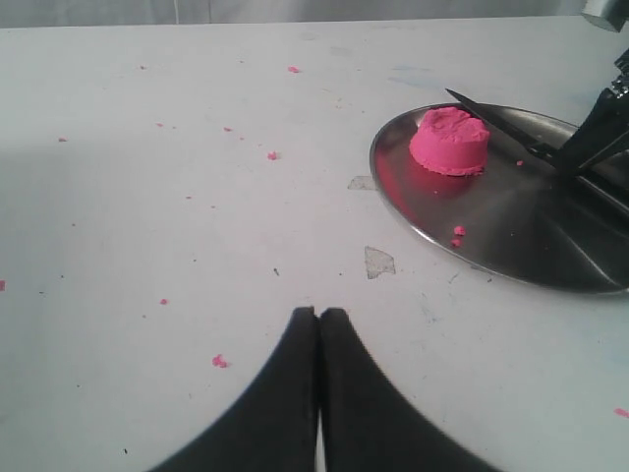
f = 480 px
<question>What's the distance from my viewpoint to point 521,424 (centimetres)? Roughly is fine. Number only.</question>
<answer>25</answer>
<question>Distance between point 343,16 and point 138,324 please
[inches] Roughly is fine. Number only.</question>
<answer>25</answer>
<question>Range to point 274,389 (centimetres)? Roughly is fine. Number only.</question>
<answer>8</answer>
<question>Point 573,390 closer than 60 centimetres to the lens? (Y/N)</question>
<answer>Y</answer>
